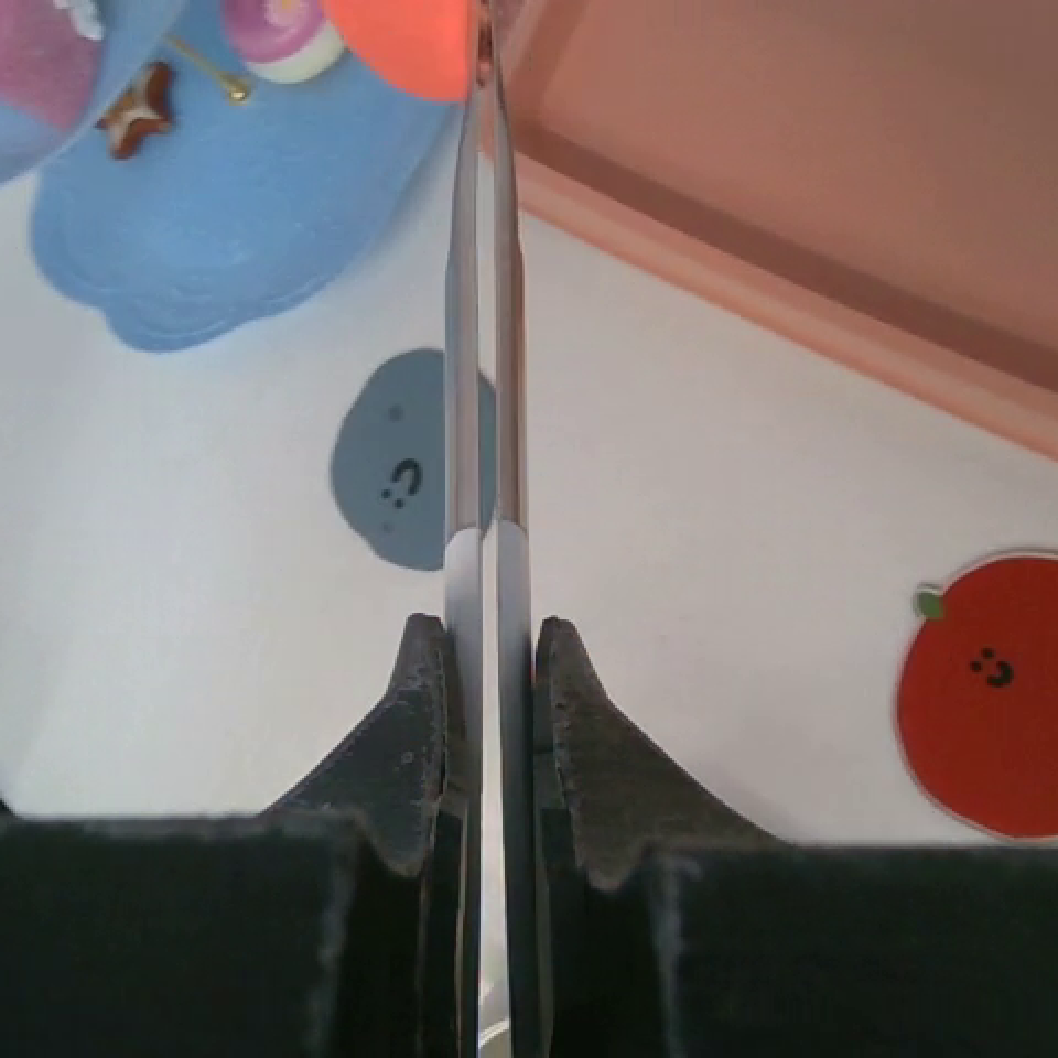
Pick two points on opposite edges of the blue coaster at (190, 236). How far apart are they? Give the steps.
True size ≈ 14.8 cm
Edges: (111, 324), (313, 79)
Size in the image = sqrt((313 - 111)^2 + (324 - 79)^2) = 318 px
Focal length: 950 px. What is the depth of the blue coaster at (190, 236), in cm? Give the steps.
Distance from the camera = focal length * true size / size in the image = 950 * 14.8 / 318 = 44.2 cm
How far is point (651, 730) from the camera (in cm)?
33.9
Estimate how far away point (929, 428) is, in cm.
30.7
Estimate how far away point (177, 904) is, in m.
0.032
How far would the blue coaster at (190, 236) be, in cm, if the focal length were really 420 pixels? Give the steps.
Distance from the camera = focal length * true size / size in the image = 420 * 14.8 / 318 = 19.5 cm
